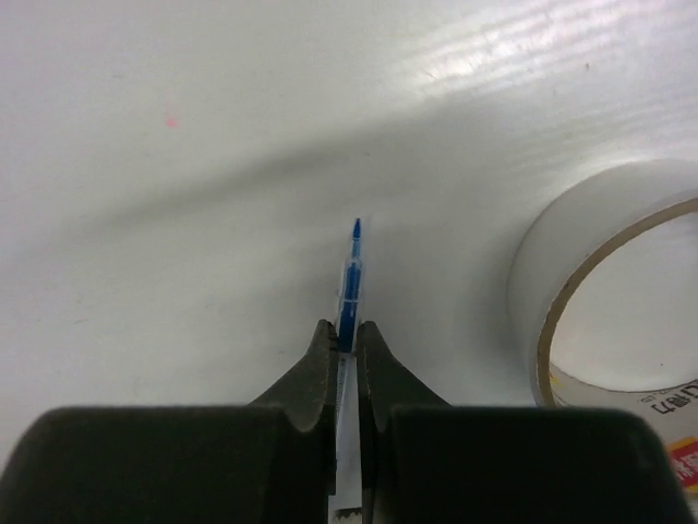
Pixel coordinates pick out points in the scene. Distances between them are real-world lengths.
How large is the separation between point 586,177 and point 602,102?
22 millimetres

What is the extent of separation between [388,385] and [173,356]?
0.422 ft

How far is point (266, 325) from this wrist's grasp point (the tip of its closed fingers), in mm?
39

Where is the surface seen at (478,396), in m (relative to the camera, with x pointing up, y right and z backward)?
(-0.050, 0.046, -0.161)

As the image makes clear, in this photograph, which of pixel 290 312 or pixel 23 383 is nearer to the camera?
pixel 290 312

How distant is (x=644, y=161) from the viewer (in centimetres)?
12.6

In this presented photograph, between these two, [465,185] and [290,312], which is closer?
[465,185]

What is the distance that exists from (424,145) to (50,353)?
0.192 meters

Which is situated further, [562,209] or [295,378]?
[562,209]

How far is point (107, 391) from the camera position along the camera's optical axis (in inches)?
7.78

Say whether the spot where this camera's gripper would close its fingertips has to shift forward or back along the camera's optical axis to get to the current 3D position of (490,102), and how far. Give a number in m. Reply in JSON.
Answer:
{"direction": "back", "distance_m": 0.018}

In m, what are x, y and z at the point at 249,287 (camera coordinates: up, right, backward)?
(-0.009, -0.041, -0.166)

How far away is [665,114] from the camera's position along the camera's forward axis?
0.400 ft

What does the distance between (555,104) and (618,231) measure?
52 mm

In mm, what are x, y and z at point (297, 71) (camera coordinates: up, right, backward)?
(63, -19, -139)

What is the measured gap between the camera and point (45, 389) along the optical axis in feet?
0.674

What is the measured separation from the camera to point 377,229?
0.149 meters

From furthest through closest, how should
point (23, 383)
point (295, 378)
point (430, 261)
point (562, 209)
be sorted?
point (23, 383)
point (430, 261)
point (562, 209)
point (295, 378)

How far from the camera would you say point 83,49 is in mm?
151

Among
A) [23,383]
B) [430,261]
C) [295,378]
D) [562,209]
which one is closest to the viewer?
[295,378]

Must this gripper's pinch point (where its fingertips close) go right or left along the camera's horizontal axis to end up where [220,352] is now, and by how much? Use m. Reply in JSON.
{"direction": "left", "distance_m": 0.054}

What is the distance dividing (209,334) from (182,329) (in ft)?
0.041

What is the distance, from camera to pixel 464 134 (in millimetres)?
135

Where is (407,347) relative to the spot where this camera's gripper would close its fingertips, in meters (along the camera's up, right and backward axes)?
(-0.008, 0.022, -0.012)

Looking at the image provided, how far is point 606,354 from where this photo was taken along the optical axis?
0.478ft

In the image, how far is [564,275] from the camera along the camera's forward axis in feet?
0.333
